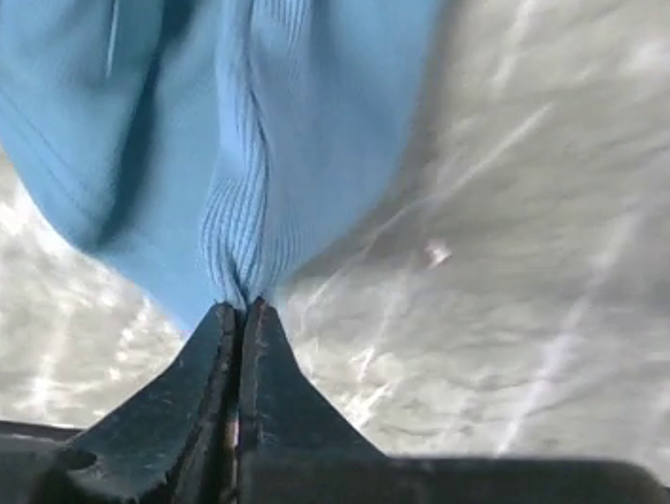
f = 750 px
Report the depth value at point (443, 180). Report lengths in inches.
8.9 inches

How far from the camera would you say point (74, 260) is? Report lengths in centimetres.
25.3 centimetres

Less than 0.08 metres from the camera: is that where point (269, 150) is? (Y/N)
N

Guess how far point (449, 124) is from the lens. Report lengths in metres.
0.221 metres

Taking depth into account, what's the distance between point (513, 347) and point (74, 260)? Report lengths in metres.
0.149 metres

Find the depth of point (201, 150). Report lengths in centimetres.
22.0 centimetres

